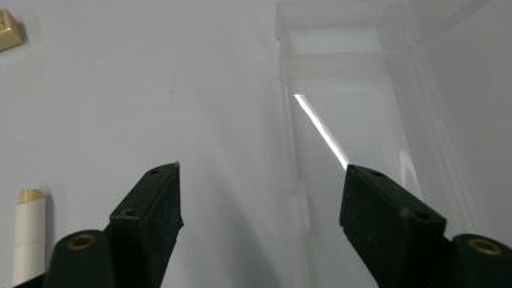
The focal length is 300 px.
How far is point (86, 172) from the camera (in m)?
0.16
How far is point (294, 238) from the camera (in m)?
0.15
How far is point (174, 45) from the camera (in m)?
0.20
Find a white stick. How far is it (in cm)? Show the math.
Pixel: (29, 244)
Endpoints: (16, 236), (45, 238)
Apparent size = √((45 - 16)² + (238 - 236)²) = 29 px
Real size ≈ 1.4 cm
Depth = focal length × real size / apparent size = 300 × 1.4 / 29 = 14.5 cm
